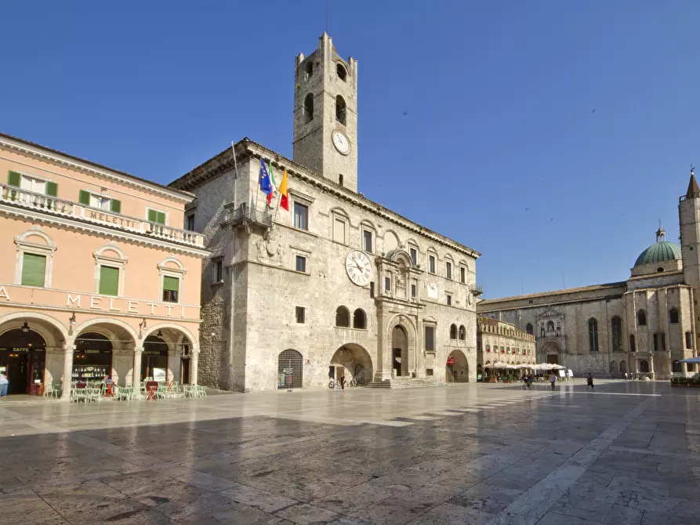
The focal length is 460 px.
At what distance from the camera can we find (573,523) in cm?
554

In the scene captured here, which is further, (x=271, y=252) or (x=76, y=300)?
(x=271, y=252)

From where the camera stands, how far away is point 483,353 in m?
55.1

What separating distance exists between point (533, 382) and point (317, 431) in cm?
4058

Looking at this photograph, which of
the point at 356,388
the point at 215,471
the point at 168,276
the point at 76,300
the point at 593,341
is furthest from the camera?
the point at 593,341

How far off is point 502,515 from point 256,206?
2456cm

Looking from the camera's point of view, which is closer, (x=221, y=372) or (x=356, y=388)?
(x=221, y=372)

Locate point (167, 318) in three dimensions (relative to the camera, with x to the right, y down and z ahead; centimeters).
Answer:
(-962, 295, 2428)

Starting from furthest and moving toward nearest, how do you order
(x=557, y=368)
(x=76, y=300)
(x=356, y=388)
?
(x=557, y=368) > (x=356, y=388) > (x=76, y=300)

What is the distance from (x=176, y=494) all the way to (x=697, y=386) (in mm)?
44430

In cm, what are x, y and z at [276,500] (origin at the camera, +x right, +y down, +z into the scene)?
(-100, 324, 627)

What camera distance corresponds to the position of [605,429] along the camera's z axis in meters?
13.3

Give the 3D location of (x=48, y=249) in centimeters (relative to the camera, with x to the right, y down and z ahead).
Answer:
(-1339, -58, 2050)

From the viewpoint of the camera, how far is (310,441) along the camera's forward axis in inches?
420

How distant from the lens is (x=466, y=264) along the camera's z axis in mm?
51438

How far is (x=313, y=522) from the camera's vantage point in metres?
5.50

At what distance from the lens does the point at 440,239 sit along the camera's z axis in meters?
47.0

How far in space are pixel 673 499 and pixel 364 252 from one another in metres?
30.8

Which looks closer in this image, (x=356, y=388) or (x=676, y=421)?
(x=676, y=421)

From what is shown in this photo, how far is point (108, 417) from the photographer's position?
14766mm

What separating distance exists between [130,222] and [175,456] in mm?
17818

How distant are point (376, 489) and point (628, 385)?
155ft

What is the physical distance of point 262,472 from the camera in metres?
7.76
